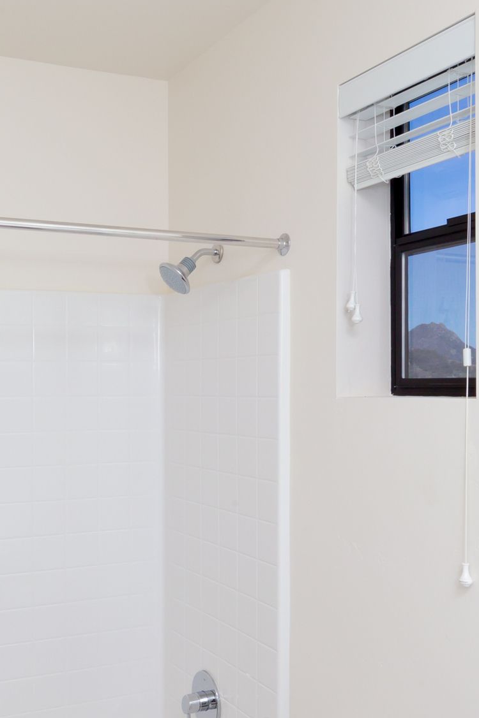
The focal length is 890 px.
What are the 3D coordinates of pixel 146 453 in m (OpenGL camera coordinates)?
(-0.29, -0.29, -2.71)

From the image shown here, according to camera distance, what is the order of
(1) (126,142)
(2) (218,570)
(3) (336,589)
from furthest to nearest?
(1) (126,142) → (2) (218,570) → (3) (336,589)

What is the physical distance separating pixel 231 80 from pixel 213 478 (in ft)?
3.38

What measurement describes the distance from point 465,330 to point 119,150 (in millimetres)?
1503

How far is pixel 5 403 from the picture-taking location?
8.24 ft

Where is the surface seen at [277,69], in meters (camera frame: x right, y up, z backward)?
(0.08, 0.65, -2.21)

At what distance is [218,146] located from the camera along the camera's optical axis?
2.52 meters

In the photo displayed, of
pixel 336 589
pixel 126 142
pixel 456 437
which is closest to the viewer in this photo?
pixel 456 437

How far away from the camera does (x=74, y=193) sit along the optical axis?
2718 mm

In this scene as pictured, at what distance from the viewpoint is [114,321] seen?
2.69m

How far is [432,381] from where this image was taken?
179cm

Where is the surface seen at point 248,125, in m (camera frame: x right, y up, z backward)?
(0.02, 0.57, -2.35)

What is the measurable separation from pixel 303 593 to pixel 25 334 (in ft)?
3.69

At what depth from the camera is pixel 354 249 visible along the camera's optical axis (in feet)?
6.33

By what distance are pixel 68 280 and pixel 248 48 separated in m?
0.81

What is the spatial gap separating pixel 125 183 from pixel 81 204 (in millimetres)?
158

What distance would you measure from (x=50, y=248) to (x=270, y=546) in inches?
45.1

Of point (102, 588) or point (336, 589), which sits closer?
point (336, 589)

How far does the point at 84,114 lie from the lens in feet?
9.00

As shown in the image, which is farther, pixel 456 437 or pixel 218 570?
pixel 218 570

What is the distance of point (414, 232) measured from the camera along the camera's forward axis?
1899mm

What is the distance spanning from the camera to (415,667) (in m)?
1.61

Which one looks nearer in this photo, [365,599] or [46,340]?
[365,599]
